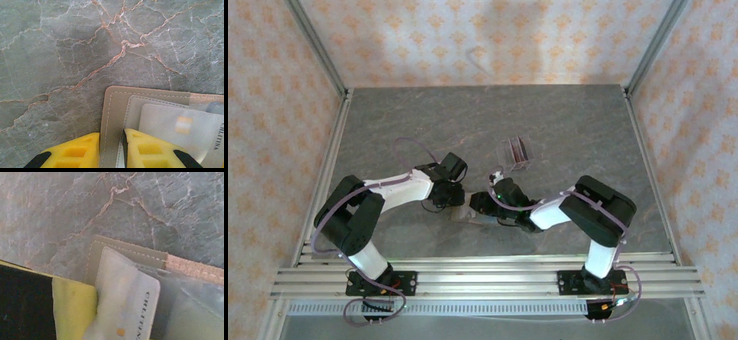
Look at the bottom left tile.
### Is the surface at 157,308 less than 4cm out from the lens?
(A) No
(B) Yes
A

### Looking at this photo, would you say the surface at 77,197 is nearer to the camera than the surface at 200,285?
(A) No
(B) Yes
A

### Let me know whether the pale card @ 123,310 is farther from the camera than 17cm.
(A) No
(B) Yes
A

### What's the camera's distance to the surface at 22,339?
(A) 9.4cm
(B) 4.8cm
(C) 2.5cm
A

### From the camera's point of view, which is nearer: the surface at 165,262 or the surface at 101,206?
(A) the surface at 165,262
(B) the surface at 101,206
A

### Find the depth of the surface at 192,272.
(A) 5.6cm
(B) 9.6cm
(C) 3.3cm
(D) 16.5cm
B

